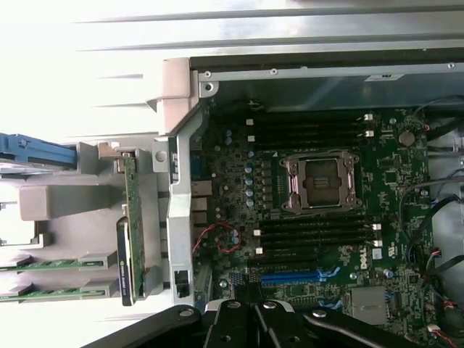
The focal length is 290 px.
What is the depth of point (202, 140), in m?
0.358
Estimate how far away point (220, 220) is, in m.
0.355
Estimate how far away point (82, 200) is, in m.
0.298
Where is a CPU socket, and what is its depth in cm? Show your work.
Position in the image: (321, 177)
Endpoints: (288, 184), (354, 181)
Apparent size = √((354 - 288)² + (184 - 181)²) = 66 px
Physical size ≈ 8.3 cm
Depth = focal length · physical size / apparent size = 290 · 8.3 / 66 = 36.5 cm
